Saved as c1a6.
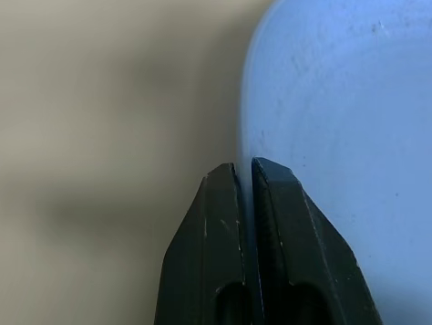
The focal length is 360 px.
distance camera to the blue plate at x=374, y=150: 12.3 centimeters.
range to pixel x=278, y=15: 11.9 centimeters.
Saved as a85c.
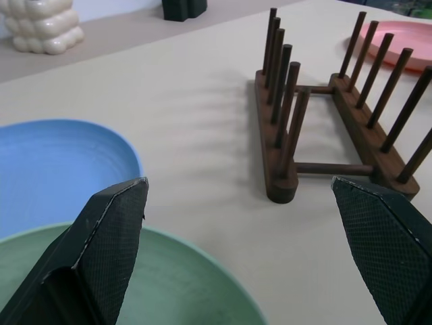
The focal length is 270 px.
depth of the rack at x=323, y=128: 28.2 centimeters.
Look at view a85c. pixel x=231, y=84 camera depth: 34.8 centimeters.
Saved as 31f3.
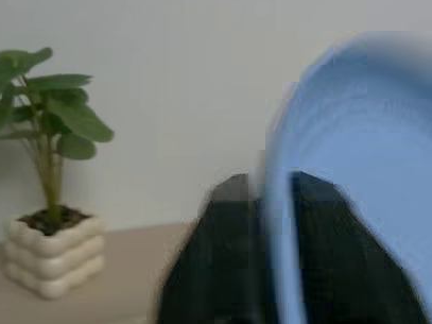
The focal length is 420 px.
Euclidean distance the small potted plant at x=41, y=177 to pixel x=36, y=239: 7.3 centimeters.
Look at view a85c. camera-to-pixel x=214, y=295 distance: 12.6 centimeters.
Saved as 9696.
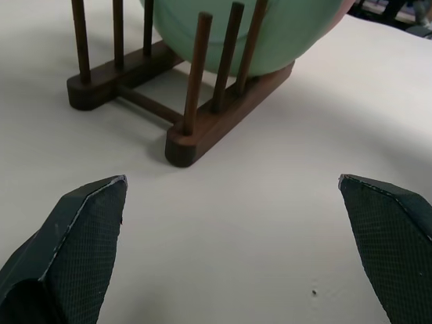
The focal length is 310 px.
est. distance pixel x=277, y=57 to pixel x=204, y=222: 14.3 centimeters.
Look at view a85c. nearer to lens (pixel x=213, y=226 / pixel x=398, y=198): Pixel x=398, y=198.
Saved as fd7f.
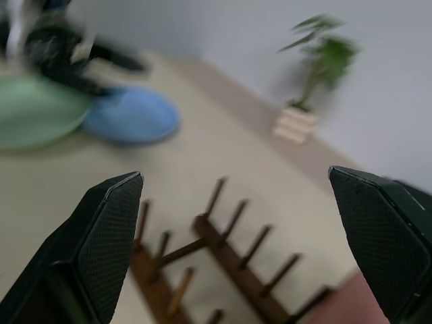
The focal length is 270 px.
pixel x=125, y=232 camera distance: 8.3 centimeters.
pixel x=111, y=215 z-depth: 7.3 centimeters.
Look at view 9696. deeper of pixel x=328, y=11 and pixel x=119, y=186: Pixel x=328, y=11.
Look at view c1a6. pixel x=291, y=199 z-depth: 7.6 centimeters.
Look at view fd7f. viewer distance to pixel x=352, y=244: 8.9 centimeters.
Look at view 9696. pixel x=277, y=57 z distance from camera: 24.1 centimeters.
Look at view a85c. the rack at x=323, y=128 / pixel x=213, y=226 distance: 17.0 centimeters.
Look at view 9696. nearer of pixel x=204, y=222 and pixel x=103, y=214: Pixel x=103, y=214.
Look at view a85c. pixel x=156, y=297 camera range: 13.8 centimeters.
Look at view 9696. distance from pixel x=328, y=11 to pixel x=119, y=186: 19.2 centimeters.
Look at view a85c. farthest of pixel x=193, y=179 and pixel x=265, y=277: Pixel x=193, y=179.
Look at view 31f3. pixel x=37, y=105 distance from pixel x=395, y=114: 41.2 centimeters.
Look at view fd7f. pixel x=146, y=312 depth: 26.5 centimeters.
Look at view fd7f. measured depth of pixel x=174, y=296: 24.4 centimeters.
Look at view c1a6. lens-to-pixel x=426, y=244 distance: 11.1 centimeters.
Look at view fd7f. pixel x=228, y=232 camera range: 32.5 centimeters.
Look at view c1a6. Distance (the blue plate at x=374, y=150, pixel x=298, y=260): 7.4 centimeters.
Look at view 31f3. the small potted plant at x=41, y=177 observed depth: 49.1 centimeters.
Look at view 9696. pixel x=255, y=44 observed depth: 22.8 centimeters.
